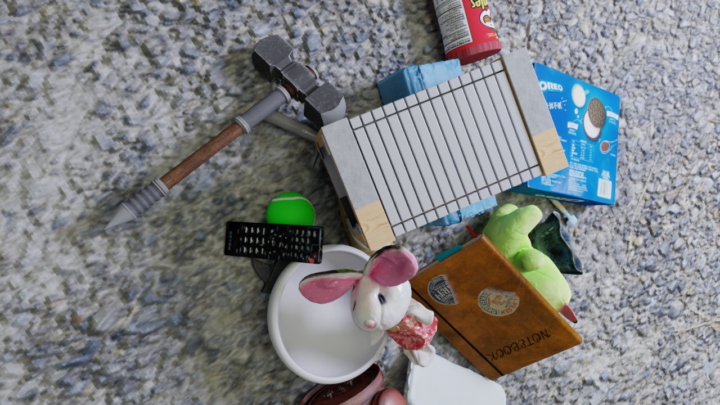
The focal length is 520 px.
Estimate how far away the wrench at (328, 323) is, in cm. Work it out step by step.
Opposite edges: (287, 266), (362, 371)
Physical size across the view ≈ 18.2 cm
Size in pixels = √((362 - 287)² + (371 - 266)²) = 129 px
Depth = focal length × physical size / size in pixels = 520 × 18.2 / 129 = 73.4 cm
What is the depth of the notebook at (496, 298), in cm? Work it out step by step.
Opposite edges: (439, 255), (540, 360)
Physical size across the view ≈ 21.6 cm
Size in pixels = √((540 - 439)² + (360 - 255)²) = 146 px
Depth = focal length × physical size / size in pixels = 520 × 21.6 / 146 = 76.9 cm
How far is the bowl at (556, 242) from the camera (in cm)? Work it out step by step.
Opposite edges: (551, 212), (581, 274)
Physical size across the view ≈ 11.3 cm
Size in pixels = √((581 - 551)² + (274 - 212)²) = 69 px
Depth = focal length × physical size / size in pixels = 520 × 11.3 / 69 = 85.2 cm
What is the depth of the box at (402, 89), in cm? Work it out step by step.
Opposite edges: (415, 65), (458, 223)
Physical size across the view ≈ 24.3 cm
Size in pixels = √((458 - 415)² + (223 - 65)²) = 164 px
Depth = focal length × physical size / size in pixels = 520 × 24.3 / 164 = 77.0 cm
